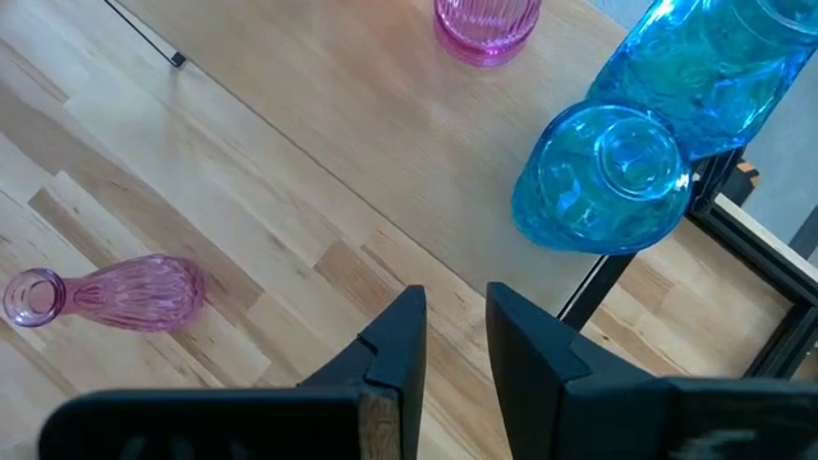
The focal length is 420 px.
To line the gripper up with the blue vases at (601, 179), it should move 6.2cm to the right and 1.7cm up.
Along the tool axis, the blue vases at (601, 179) sits beyond the tool tip by 6.4cm.
